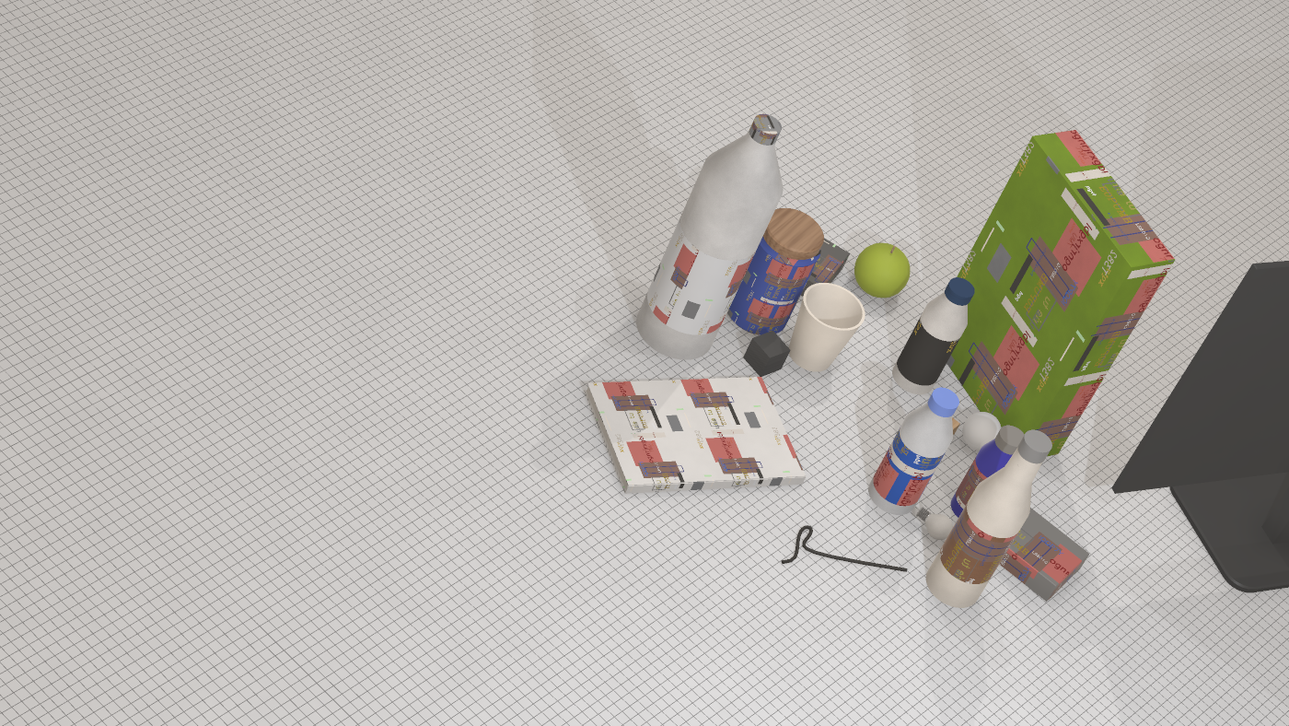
The point at x=1116, y=338 to the bottle at x=914, y=454, how far (feet)? Number only.
Answer:
0.9
Where along the depth axis is the point at x=1116, y=338, counting from the camera (feet)? Number only.
Answer:
10.7
Find the depth of the bottle at x=914, y=454. [feet] Number only.
Answer:
10.4
